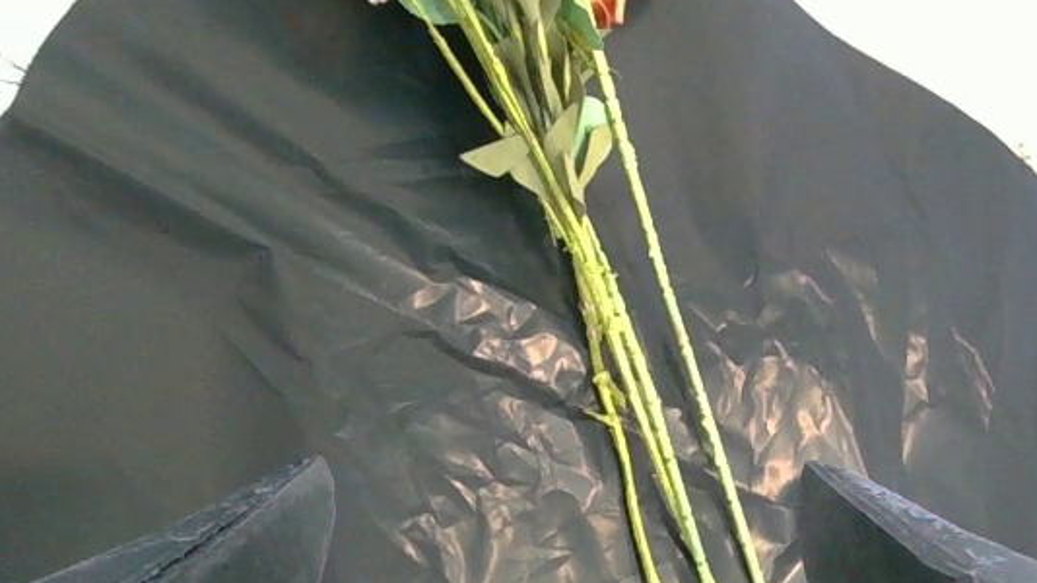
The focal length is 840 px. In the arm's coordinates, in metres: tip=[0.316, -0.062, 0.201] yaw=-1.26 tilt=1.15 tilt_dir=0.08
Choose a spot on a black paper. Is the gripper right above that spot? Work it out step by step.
Black paper: pixel (210, 284)
Spot straight below the gripper: (343, 528)
Error right in the picture: about -0.054 m
Error up in the picture: about 0.086 m
Picture right, in the arm's axes = (cos(yaw), sin(yaw)) = (cos(-1.26), sin(-1.26)) = (0.306, -0.952)
Picture up, in the arm's axes = (-sin(yaw), cos(yaw)) = (0.952, 0.306)
Move = error right * picture right + error up * picture up = -0.054 * (0.306, -0.952) + 0.086 * (0.952, 0.306) = (0.065, 0.078) m
New position = tip + move = (0.316, -0.062) + (0.065, 0.078) = (0.381, 0.016) m
Length of the move = sqrt(0.065^2 + 0.078^2) = 0.102 m
Lined up (within 0.02 m)? 0.102 >= 0.02, so no
